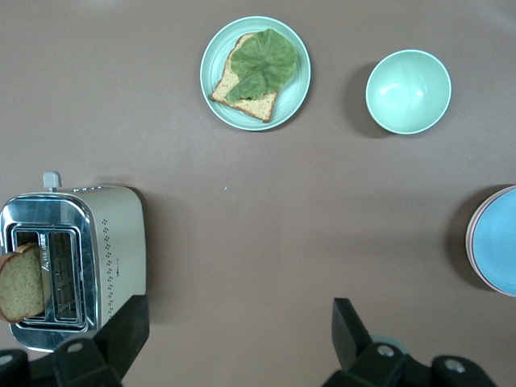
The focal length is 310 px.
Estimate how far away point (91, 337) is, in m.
0.117
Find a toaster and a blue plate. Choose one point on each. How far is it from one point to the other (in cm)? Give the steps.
Toaster: pixel (86, 229), depth: about 45.4 cm
Blue plate: pixel (293, 93), depth: about 57.1 cm
Gap in the image plane: about 39.3 cm
Depth gap = 57.1 - 45.4 = 11.7 cm
Distance = sqrt(gap in the image plane^2 + depth gap^2) = sqrt(39.3^2 + 11.7^2) = 41.0 cm
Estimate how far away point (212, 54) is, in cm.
57.3
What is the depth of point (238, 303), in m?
0.628
